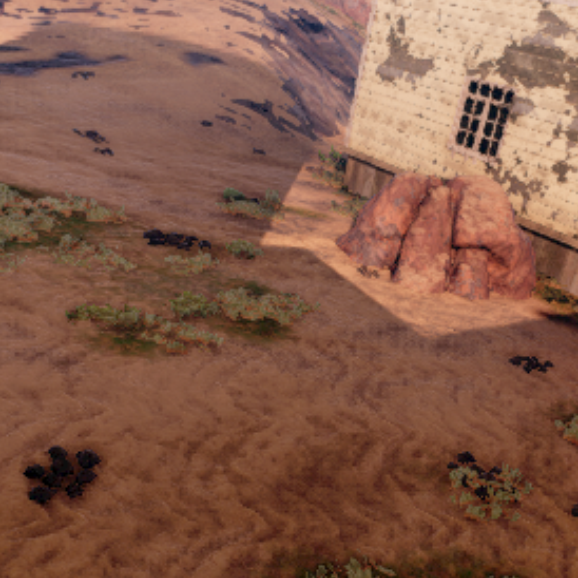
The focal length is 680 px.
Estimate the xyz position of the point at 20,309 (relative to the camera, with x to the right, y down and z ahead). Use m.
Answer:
(-2.68, 0.24, 7.71)

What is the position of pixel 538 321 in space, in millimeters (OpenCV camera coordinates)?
(4079, 528, 10399)

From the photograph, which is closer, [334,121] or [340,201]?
[340,201]

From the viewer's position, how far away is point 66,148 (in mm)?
15038

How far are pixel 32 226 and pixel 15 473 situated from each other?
5.68 meters

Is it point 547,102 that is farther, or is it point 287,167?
point 287,167

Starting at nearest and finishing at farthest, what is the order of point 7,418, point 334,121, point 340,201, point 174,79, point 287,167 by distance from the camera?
point 7,418, point 340,201, point 287,167, point 174,79, point 334,121

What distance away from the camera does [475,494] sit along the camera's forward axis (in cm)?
556

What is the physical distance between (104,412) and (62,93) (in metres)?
15.1

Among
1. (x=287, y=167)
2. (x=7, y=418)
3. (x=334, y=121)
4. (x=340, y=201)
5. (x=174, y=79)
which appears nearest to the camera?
(x=7, y=418)

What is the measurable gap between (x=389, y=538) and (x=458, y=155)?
10974 millimetres

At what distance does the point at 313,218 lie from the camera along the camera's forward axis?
13927mm

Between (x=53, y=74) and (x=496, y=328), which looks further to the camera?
(x=53, y=74)

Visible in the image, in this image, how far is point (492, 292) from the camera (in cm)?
1146

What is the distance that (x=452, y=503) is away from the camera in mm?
5436

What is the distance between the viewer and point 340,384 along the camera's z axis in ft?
23.5

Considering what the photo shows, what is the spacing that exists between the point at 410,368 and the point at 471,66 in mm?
8599

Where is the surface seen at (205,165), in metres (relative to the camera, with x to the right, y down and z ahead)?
(-1.75, -2.81, 16.57)

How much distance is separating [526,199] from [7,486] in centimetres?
1089

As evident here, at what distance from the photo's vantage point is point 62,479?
16.7 feet

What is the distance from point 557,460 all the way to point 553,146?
7.96 m

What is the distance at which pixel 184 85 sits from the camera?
2191 centimetres

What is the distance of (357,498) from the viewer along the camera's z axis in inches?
210
